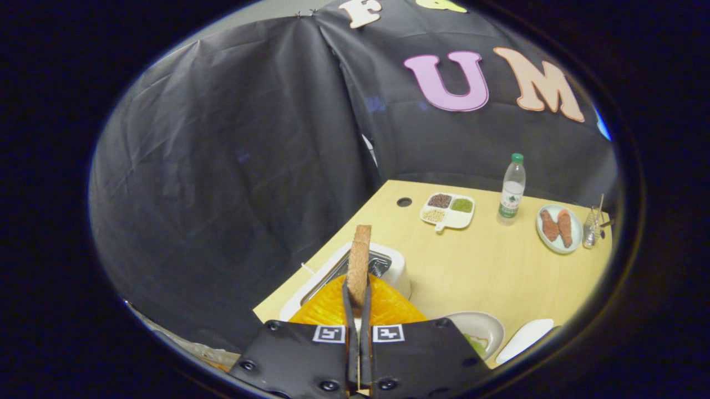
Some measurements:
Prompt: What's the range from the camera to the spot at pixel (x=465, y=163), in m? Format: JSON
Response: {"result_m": 0.595}

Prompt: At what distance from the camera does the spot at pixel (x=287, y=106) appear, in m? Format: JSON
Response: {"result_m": 0.533}

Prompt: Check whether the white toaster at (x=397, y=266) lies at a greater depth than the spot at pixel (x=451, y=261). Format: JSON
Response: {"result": false}

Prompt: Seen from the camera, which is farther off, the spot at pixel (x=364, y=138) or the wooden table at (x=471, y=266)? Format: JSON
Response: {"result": "spot at pixel (x=364, y=138)"}

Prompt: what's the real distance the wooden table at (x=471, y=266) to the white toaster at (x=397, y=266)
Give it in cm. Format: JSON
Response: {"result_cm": 24.5}

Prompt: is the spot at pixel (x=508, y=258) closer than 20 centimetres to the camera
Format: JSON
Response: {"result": false}

